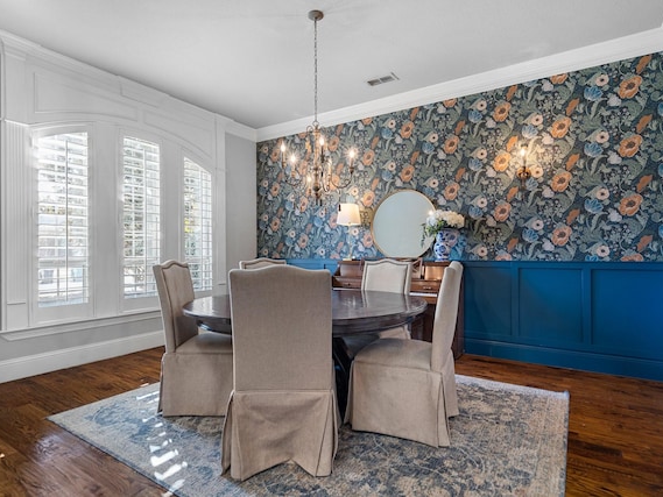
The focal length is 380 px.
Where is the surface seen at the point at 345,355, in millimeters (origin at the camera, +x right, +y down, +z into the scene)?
(91, 683, 2438)

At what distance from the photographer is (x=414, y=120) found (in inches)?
166

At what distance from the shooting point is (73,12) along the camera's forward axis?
2842 mm

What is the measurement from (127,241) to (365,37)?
3.03m

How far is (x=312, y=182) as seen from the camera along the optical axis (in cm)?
306

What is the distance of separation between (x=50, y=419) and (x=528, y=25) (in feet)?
14.3

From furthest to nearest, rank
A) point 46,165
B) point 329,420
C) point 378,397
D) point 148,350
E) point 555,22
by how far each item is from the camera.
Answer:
1. point 148,350
2. point 46,165
3. point 555,22
4. point 378,397
5. point 329,420

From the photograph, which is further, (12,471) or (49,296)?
(49,296)

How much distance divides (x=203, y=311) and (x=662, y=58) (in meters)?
3.96

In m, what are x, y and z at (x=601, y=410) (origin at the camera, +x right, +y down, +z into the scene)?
(1.77, 1.06, 2.45)

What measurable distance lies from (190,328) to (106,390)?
989 millimetres

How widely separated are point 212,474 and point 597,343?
3186mm

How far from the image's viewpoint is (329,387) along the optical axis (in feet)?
6.00

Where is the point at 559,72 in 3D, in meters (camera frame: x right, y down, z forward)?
(2.06, -1.59, 3.40)

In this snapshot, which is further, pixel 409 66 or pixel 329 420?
pixel 409 66

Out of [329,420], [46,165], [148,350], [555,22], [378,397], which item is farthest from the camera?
[148,350]

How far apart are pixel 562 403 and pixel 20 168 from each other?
4561 mm

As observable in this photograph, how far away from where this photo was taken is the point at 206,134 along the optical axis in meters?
4.87

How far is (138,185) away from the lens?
13.5ft

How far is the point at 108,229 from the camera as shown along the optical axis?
3.86 m

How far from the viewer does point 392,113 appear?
4368 millimetres

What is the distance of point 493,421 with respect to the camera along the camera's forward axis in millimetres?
2288

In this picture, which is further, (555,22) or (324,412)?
(555,22)
